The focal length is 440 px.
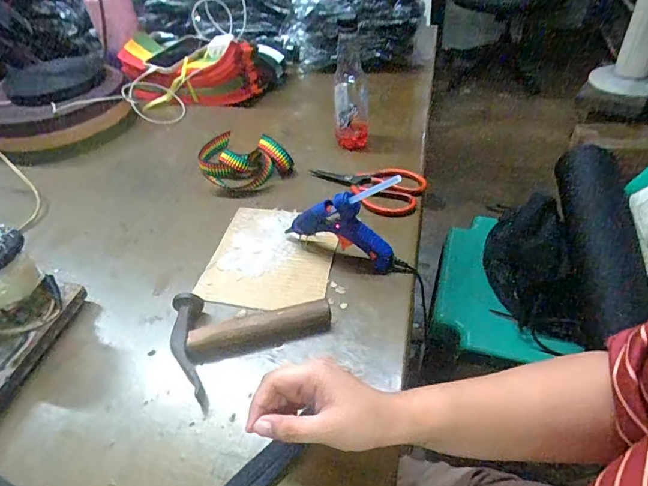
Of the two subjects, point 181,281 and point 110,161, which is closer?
point 181,281

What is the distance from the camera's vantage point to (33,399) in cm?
42.2

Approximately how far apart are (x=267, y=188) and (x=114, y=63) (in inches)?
18.38

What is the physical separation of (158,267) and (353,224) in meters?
0.254

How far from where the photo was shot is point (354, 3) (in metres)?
0.794

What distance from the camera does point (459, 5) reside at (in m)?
1.823

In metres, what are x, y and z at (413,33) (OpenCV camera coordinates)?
(0.181, -0.422, 0.879)

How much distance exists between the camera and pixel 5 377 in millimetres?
423

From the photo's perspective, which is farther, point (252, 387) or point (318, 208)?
point (318, 208)

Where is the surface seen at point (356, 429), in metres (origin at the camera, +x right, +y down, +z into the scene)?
(0.025, 0.142, 0.332)

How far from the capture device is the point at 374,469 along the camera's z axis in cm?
35.6

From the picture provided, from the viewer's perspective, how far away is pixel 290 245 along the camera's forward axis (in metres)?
0.568

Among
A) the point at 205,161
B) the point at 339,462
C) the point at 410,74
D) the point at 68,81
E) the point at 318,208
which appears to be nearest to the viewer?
the point at 339,462

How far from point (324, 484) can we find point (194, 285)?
0.278 meters

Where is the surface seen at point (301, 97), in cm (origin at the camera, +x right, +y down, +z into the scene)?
(-5.0, -32.6, 97.7)

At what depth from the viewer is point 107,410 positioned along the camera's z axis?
1.388 ft

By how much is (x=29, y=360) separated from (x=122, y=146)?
448 mm

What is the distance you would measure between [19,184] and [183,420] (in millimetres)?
510

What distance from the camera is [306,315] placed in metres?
0.463

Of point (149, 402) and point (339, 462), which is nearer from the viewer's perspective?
point (339, 462)

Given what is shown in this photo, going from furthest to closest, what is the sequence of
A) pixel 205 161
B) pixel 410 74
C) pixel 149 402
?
pixel 410 74 > pixel 205 161 > pixel 149 402

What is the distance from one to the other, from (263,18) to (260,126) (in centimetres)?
24.6

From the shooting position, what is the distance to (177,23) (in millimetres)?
959
